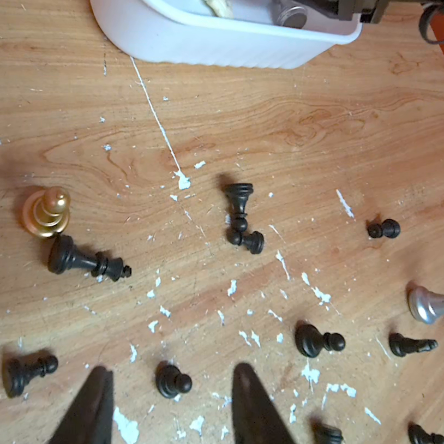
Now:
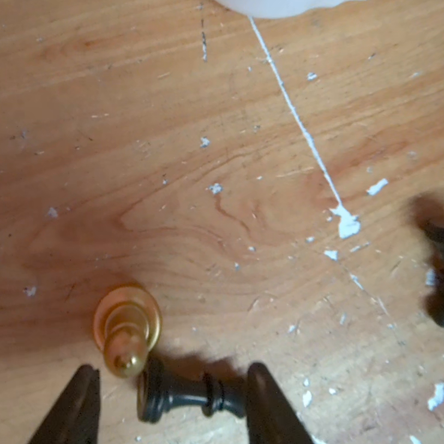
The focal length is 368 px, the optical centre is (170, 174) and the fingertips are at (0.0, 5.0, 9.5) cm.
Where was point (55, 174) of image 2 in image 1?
[1, 117]
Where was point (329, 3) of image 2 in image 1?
[174, 60]
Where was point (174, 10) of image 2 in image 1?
[89, 44]
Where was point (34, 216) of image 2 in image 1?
out of view
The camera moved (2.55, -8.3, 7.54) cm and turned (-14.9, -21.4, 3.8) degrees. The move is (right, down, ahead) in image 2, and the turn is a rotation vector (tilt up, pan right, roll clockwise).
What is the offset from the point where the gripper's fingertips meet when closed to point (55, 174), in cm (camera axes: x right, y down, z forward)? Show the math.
Same point in image 1: (1, 117)
Lens distortion: small
Corrected for the turn = (1, 117) rotated by (14.9, 21.4, -3.8) degrees = (137, 29)
Parallax in y = 29 - 174 = -145 px
Pixels from centre = 29 - 174 = -145 px
Depth = (focal length * move down - pixels from centre * move ahead) / parallax = (368 * (-8.3) - (-145) * 7.54) / (-145) = (-3054.4 - (-1093.3)) / (-145) = -1961.1 / (-145) = 13.5 cm
Right of the camera = (x - centre x) * depth / focal length = (55 - 170) * 13.5 / 368 = -4.2 cm
Down from the camera = (y - centre y) * depth / focal length = (174 - 174) * 13.5 / 368 = 0.0 cm
From the fingertips = (right, down, depth) - fingertips = (-4.2, 0.0, 13.5) - (0.0, 5.0, 9.5) = (-4.2, -5.0, 4.0) cm
Between the fingers? no
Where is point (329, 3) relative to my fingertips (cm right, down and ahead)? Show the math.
Same point in image 1: (174, 60)
Lens distortion: small
Corrected for the turn = (174, 60) rotated by (14.9, 21.4, -3.8) degrees = (317, -78)
Parallax in y = -78 - 3 = -81 px
Pixels from centre = -78 - 174 = -252 px
Depth = (focal length * move down - pixels from centre * move ahead) / parallax = (368 * (-8.3) - (-252) * 7.54) / (-81) = (-3054.4 - (-1900.08)) / (-81) = -1154.32 / (-81) = 14.3 cm
Right of the camera: about 6.1 cm
Down from the camera: about -6.2 cm
From the fingertips = (right, down, depth) - fingertips = (6.1, -6.2, 14.3) - (0.0, 5.0, 9.5) = (6.1, -11.2, 4.8) cm
Between the fingers? no
